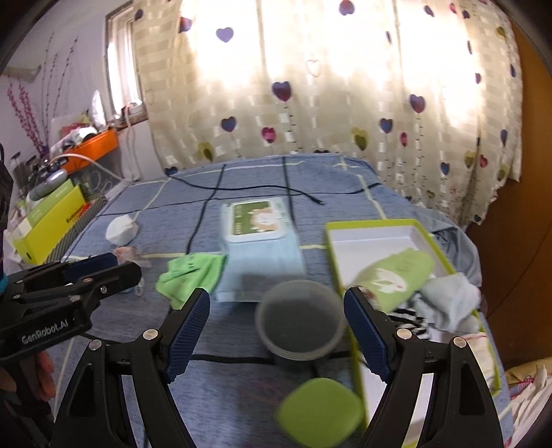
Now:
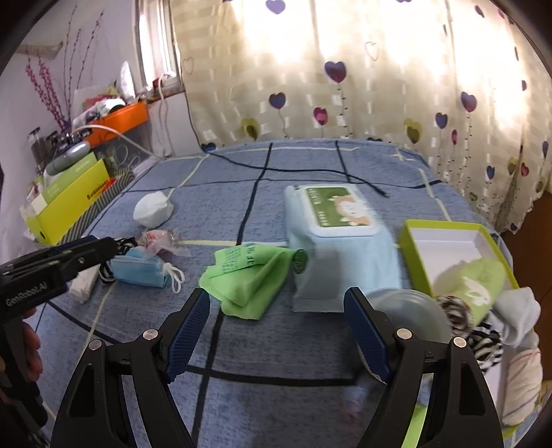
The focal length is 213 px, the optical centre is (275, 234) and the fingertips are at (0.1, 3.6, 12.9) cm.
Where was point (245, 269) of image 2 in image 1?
[188, 273]
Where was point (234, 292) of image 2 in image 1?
[180, 291]
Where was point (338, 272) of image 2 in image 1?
[248, 270]
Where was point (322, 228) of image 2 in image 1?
[234, 236]
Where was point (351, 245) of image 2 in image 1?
[258, 248]
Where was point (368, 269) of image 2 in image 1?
[274, 266]
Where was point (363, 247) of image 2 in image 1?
[269, 249]
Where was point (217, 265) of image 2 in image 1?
[168, 272]
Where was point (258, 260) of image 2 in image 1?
[197, 265]
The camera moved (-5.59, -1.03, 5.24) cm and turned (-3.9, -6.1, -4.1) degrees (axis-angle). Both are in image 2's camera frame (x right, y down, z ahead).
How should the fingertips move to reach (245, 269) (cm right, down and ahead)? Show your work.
In image 1: (188, 273)
Lens distortion: too large to triangulate
Depth ≈ 21.1 cm
Right of the camera = (x - centre x) × depth / focal length = (245 - 275) × 21.1 / 213 = -3.0 cm
Down from the camera = (y - centre y) × depth / focal length = (269 - 234) × 21.1 / 213 = 3.5 cm
From the fingertips = (right, down, depth) - fingertips = (-3.0, 3.5, 21.1) - (0.1, 3.6, 12.9) = (-3.1, -0.1, 8.2) cm
Between the fingers? no
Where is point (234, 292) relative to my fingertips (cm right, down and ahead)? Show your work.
In image 1: (180, 291)
Lens distortion: too large to triangulate
Depth ≈ 20.0 cm
Right of the camera ≈ -4.0 cm
Down from the camera ≈ 5.7 cm
From the fingertips = (right, down, depth) - fingertips = (-4.0, 5.7, 20.0) - (0.1, 3.6, 12.9) = (-4.1, 2.1, 7.1) cm
Between the fingers? no
